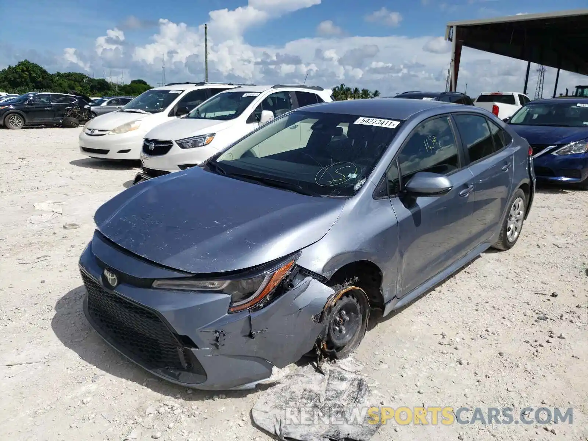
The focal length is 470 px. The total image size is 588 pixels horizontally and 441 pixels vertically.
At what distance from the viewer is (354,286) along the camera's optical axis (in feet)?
9.97

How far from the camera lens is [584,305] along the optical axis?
13.6 ft

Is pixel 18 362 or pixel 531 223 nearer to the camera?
pixel 18 362

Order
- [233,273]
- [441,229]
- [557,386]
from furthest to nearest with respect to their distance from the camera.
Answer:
[441,229], [557,386], [233,273]

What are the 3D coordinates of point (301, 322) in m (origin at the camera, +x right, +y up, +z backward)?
(0.04, -0.58, -2.70)

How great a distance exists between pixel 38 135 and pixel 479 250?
15762 millimetres

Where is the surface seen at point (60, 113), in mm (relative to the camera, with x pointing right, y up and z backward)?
(-9325, 4269, -18922)

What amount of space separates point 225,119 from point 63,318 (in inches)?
212

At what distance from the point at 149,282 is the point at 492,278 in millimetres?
3474

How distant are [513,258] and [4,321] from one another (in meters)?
4.88

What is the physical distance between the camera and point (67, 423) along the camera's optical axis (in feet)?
8.45

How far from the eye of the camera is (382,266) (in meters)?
3.17

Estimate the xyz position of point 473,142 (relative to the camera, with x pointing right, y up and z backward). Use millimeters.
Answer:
(1646, 721, -4348)

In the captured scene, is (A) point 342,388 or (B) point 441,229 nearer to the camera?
(A) point 342,388

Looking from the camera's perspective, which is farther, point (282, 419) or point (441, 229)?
point (441, 229)

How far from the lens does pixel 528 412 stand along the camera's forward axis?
9.18 ft

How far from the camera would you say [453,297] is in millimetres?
4277

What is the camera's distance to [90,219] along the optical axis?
6.07 m

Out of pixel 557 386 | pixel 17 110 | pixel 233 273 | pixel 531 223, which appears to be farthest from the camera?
pixel 17 110

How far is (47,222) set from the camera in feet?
19.7

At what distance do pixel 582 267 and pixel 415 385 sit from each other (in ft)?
9.91

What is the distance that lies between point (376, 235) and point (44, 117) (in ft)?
62.2

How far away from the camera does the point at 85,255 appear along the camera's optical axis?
3168 millimetres
